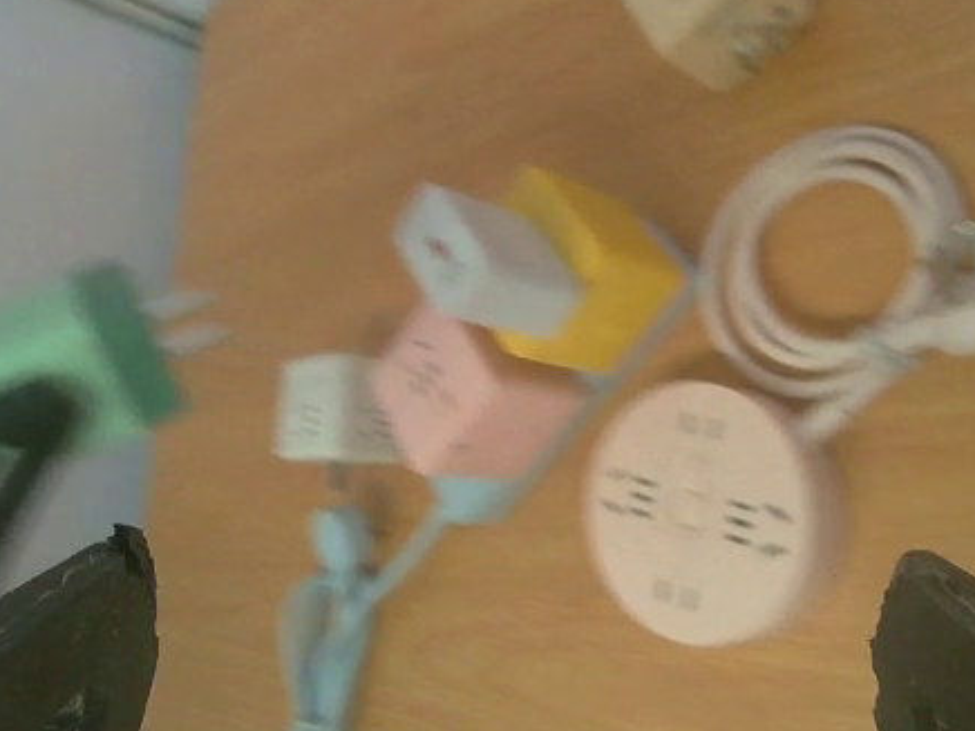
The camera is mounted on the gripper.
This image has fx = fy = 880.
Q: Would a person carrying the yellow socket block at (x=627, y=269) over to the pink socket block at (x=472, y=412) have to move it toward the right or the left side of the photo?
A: left
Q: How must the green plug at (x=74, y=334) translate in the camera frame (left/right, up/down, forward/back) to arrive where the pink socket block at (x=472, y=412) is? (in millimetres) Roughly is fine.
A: 89 mm right, 40 mm down, 150 mm forward
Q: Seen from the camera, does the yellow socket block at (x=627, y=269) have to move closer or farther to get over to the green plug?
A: closer
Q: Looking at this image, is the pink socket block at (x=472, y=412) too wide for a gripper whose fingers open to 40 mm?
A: yes
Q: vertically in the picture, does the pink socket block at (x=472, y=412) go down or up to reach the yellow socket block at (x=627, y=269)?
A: up
